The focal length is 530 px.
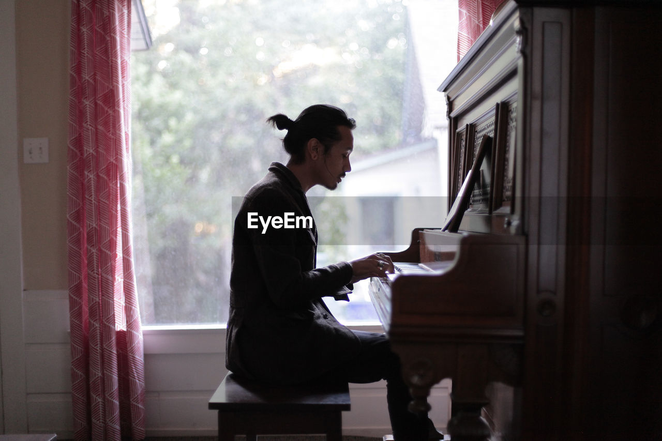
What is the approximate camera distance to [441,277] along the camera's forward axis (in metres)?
1.22

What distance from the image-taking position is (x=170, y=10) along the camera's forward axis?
2.56 m

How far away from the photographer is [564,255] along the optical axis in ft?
4.01

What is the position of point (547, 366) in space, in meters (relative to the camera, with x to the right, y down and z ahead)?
(0.51, 0.34, 1.24)

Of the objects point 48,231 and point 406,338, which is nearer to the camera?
point 406,338

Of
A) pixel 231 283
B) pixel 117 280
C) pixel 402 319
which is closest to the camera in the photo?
pixel 402 319

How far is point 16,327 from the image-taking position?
2.46 metres

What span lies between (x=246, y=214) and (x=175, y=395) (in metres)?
1.37

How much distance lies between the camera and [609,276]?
1232mm

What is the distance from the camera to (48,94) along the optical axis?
2447 millimetres

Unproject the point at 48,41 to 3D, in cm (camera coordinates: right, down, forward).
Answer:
(-130, -82, 245)

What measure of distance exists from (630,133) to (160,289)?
6.99 ft

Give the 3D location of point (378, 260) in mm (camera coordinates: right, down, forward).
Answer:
(151, 128, 1684)

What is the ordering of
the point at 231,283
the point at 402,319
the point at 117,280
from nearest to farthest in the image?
the point at 402,319 < the point at 231,283 < the point at 117,280

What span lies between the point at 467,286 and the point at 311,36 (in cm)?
176

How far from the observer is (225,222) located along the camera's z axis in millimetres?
2615

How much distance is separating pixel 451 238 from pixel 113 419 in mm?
1705

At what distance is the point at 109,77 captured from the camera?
7.64ft

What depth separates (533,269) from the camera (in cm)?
123

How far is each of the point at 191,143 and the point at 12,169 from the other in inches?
31.8

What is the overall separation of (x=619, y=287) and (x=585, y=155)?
12.5 inches

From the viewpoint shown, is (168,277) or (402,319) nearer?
(402,319)

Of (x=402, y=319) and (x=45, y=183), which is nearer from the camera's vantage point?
(x=402, y=319)
